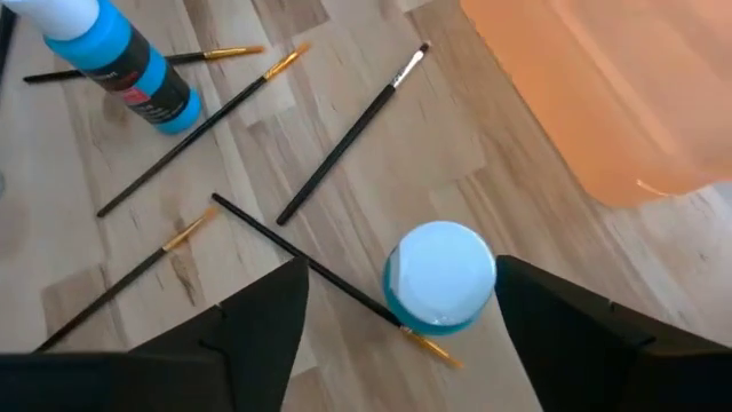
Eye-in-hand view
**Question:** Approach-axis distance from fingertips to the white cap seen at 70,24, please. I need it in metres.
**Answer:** 0.073 m

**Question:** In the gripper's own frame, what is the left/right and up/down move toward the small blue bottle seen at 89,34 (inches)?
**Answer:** left: 5.3 in, up: 2.7 in

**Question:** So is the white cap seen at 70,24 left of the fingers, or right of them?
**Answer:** left

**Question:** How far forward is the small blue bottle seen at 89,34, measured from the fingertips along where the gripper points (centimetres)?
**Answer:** 7.9 cm

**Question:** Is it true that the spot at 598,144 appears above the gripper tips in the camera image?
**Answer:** yes

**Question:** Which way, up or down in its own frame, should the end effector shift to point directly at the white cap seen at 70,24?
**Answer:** up

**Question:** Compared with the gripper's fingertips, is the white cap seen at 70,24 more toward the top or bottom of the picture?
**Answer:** top

